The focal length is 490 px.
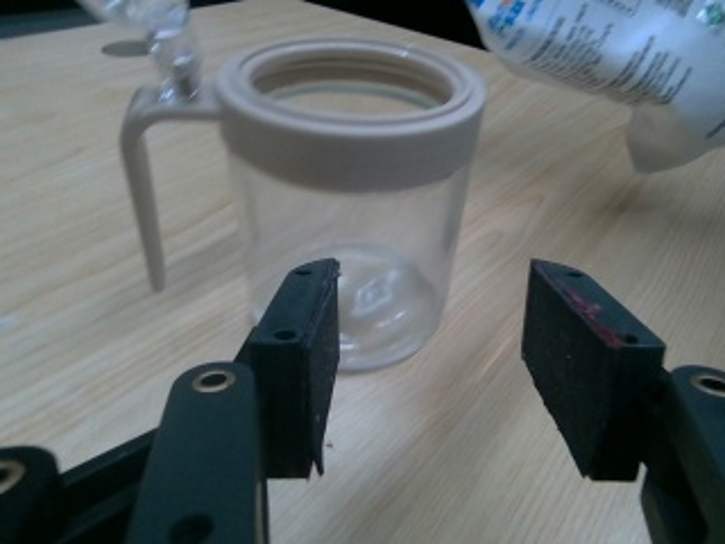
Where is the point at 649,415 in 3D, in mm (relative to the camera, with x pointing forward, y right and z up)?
(69, 41, -21)

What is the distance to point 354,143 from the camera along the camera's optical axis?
119mm

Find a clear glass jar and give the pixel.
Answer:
(352, 193)

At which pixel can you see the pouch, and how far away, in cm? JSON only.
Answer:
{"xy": [642, 53], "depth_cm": 20.5}

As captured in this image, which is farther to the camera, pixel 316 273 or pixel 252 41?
pixel 252 41

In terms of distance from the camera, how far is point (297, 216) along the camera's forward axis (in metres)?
0.140

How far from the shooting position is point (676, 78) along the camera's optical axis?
8.20 inches

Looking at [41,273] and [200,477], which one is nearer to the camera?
[200,477]

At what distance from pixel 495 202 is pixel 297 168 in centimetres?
17.2

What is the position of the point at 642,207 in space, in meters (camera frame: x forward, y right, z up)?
(0.276, 0.162, 0.037)

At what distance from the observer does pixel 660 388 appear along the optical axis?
68mm

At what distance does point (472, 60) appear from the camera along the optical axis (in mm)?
467

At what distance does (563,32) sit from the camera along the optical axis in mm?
205

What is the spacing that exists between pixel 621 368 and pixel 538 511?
0.094 metres

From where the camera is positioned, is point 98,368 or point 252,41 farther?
point 252,41

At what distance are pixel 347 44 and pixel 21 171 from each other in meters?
0.210

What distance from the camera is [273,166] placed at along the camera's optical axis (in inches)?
5.12

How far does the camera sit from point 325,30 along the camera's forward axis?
515 mm
